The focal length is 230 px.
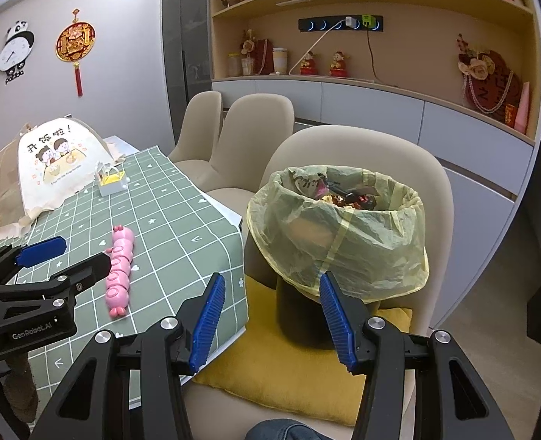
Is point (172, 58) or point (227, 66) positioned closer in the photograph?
point (227, 66)

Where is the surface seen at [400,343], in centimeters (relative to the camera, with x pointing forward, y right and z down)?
(6.4, 4.5, 4.3)

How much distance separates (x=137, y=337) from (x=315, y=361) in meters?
0.37

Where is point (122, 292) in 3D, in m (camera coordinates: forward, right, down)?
(0.223, -0.173, 0.084)

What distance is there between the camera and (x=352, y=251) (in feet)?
0.77

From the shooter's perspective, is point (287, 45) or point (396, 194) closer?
point (396, 194)

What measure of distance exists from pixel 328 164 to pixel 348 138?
0.06 meters

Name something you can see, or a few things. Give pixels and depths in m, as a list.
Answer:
- chair cushion (290, 367): 0.357 m
- lined bin (338, 230): 0.234 m

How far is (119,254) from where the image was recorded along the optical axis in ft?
0.87

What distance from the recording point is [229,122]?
102.7 cm

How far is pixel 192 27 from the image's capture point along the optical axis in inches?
46.98

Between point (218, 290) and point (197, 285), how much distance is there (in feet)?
0.56

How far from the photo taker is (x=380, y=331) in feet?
0.23

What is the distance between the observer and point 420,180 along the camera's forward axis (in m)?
0.35

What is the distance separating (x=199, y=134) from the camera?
1.35 metres

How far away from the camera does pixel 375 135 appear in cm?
39.1

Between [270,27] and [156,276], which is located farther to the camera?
[270,27]

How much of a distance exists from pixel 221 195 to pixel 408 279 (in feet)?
3.20
